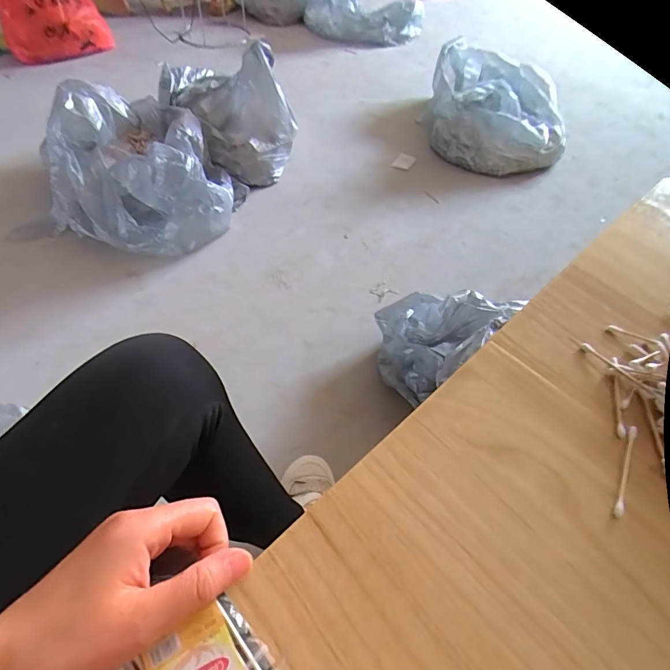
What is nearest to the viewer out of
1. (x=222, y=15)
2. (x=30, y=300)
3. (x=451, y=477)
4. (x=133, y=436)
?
(x=451, y=477)

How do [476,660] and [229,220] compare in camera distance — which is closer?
[476,660]

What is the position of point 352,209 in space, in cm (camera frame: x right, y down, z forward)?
(5.1, -37.9, 125.3)

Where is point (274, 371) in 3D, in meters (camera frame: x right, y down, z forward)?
(-0.135, 0.080, 0.920)

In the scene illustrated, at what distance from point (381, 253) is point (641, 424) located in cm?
92.0

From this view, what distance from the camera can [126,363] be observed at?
325 millimetres

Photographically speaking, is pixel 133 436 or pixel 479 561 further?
pixel 133 436

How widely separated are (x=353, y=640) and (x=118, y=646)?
0.112 m

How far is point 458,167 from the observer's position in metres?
1.431

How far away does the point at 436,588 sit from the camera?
23.2 centimetres

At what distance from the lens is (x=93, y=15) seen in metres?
1.652

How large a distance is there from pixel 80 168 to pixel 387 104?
3.796 feet

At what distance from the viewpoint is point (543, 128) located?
1410 mm

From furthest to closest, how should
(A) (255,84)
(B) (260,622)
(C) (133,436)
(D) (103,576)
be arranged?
(A) (255,84) > (C) (133,436) > (B) (260,622) > (D) (103,576)

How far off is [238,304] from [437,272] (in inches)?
21.24

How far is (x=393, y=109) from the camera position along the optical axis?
1.613 metres

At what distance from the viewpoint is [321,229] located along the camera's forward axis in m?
1.203

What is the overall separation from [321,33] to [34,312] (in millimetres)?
2001

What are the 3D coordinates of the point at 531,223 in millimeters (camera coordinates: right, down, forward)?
(586, -334, 1240)

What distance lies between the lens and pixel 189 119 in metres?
1.191

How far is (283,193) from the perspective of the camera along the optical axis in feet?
4.369

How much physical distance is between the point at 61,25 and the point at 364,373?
1825mm

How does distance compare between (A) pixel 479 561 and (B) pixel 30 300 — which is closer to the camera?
(A) pixel 479 561
